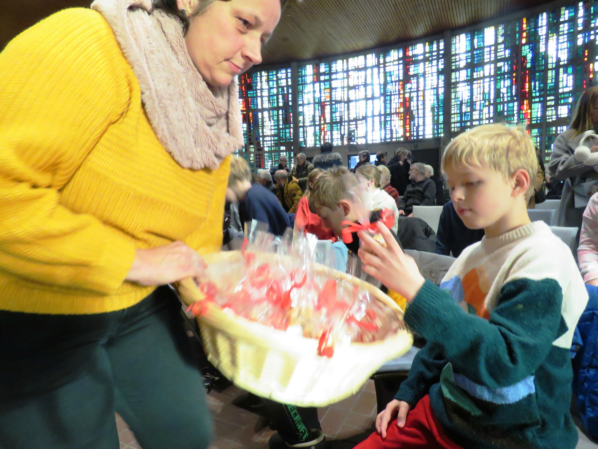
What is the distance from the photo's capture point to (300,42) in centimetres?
1188

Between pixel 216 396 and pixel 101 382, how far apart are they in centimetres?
205

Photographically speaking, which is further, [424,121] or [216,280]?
[424,121]

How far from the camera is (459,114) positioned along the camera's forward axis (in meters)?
11.4

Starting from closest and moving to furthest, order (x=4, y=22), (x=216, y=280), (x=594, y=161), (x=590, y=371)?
(x=216, y=280) → (x=590, y=371) → (x=594, y=161) → (x=4, y=22)

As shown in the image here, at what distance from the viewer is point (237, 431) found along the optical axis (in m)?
2.34

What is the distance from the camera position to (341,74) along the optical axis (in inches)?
518

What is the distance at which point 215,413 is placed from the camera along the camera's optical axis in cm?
252

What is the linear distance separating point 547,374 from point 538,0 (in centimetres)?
1156

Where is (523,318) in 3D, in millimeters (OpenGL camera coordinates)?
(543, -228, -941)

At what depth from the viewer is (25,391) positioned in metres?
0.78

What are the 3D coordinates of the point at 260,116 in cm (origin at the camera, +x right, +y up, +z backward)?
(-139, 388, -1397)

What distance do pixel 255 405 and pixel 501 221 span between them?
2.02 meters

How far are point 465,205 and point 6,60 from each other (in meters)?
1.12

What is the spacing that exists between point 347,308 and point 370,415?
5.96 ft

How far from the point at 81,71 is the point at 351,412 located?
2.39 metres

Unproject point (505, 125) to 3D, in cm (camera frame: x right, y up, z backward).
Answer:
(67, 32, -127)

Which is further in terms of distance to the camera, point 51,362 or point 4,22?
point 4,22

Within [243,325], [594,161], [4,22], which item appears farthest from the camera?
[4,22]

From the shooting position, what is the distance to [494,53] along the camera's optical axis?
10562mm

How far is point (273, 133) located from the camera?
45.5 ft

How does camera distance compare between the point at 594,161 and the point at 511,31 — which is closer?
the point at 594,161

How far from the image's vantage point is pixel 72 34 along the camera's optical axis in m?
0.68
